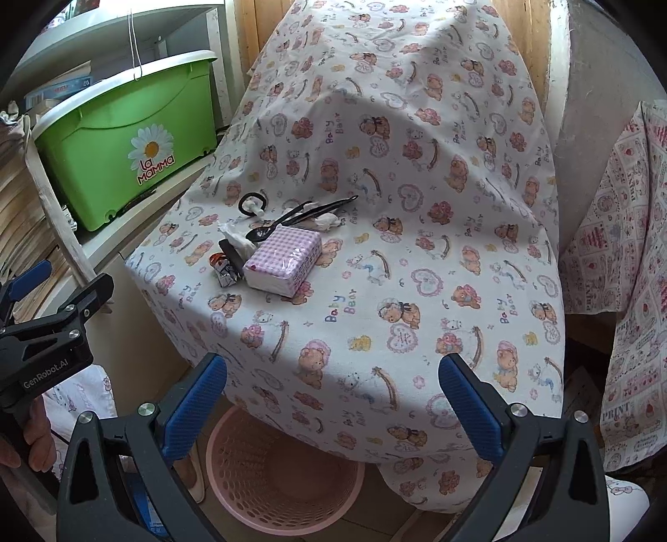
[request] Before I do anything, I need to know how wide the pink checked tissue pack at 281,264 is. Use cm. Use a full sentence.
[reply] The real width of the pink checked tissue pack at 281,264 is roughly 5.5 cm.
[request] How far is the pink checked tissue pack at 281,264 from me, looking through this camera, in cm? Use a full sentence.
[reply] The distance from the camera to the pink checked tissue pack at 281,264 is 22.6 cm.
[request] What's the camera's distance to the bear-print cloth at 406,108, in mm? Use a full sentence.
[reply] In this image, the depth of the bear-print cloth at 406,108 is roughly 241 mm.
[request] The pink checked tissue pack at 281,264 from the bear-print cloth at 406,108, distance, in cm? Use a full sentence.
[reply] The direct distance between the pink checked tissue pack at 281,264 and the bear-print cloth at 406,108 works out to 23.0 cm.
